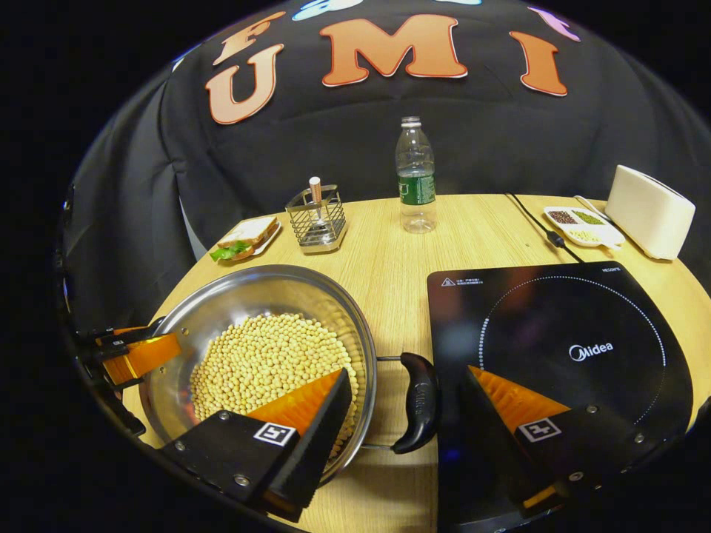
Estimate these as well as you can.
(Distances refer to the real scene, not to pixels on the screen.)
What is the direct line distance between point column 598, row 329 and point column 591, row 330? Use a full sentence. Answer: Going straight from point column 598, row 329 to point column 591, row 330 covers 0.3 in.
Range to point column 512, row 200? Use a full sentence. Answer: The distance between the camera and point column 512, row 200 comes out to 19.0 in.
How much distance separates the camera from the black induction cooktop near column 572, row 326? Use a full sentence. Write "NOT_FOUND" for anything that's not in the picture. Answer: The camera sees the black induction cooktop near column 572, row 326 at a depth of 5.3 in.
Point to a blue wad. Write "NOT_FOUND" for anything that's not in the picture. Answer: NOT_FOUND
Point to the pot. Write "NOT_FOUND" for anything that's not in the picture. Answer: column 252, row 285
